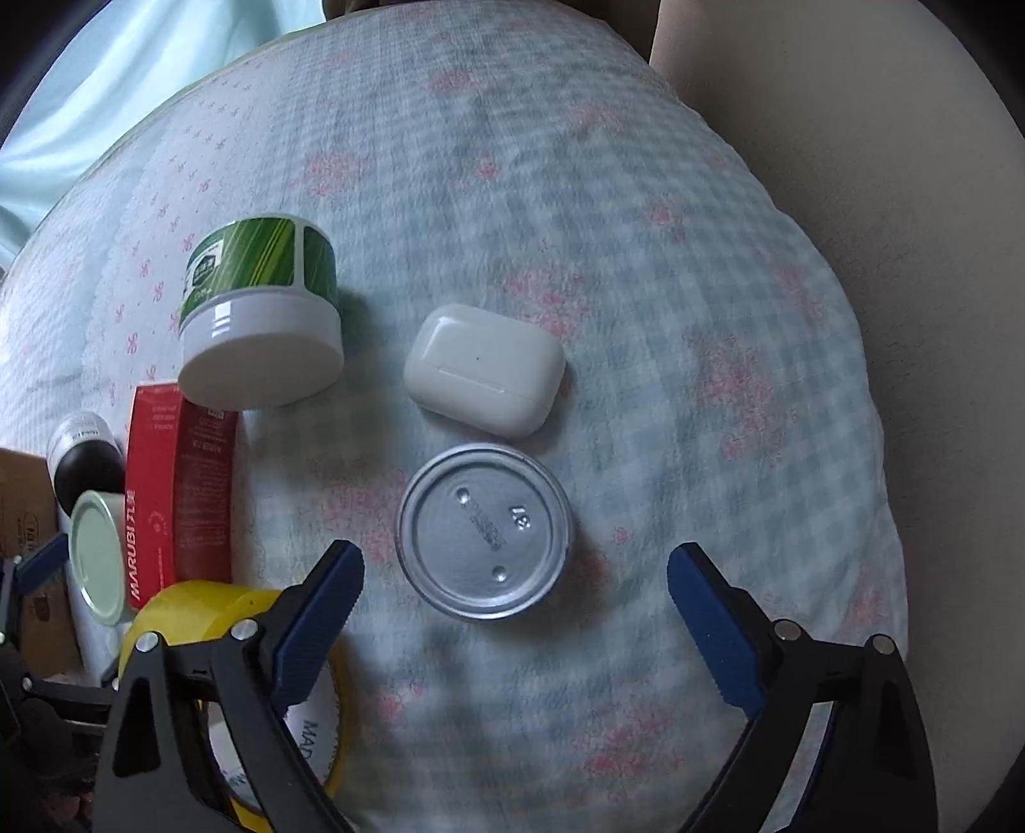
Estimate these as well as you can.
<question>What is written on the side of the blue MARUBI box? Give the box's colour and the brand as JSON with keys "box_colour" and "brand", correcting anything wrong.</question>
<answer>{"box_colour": "red", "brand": "MARUBI"}</answer>
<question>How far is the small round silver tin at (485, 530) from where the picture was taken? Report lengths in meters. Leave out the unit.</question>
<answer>0.11</answer>
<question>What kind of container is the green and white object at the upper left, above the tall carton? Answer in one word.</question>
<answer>Jar</answer>
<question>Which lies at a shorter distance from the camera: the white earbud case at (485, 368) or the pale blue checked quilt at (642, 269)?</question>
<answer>white earbud case</answer>
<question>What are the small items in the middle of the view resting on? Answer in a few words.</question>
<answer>A blue and white checked fabric</answer>
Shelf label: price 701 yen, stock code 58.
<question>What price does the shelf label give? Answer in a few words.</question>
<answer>701 yen</answer>
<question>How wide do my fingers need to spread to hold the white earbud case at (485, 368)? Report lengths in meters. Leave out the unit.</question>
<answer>0.06</answer>
